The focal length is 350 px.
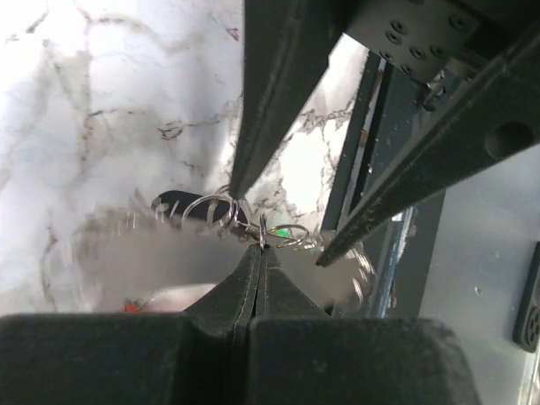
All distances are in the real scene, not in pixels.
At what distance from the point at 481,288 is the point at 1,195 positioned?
0.486 metres

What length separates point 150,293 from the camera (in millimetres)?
178

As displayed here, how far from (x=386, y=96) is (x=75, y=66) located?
0.759 feet

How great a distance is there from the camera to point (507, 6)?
77 mm

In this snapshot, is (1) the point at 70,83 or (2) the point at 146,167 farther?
(2) the point at 146,167

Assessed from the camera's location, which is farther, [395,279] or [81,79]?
[395,279]

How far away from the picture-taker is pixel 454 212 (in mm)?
368

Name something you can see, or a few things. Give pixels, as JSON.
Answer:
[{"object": "thin wire ring", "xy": [263, 228]}]

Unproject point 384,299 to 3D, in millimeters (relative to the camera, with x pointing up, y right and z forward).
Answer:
(-86, 100, 301)

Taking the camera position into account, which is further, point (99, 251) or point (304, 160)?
point (304, 160)

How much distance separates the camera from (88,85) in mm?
157

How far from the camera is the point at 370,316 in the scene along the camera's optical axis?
11.56 inches

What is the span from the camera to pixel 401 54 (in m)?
0.125

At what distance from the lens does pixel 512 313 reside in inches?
19.76

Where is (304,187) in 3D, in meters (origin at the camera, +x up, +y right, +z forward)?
(0.010, 0.024, 0.239)

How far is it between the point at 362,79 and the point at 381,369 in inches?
10.76

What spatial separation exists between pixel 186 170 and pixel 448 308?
0.334 metres

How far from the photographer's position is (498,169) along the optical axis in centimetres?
43.2
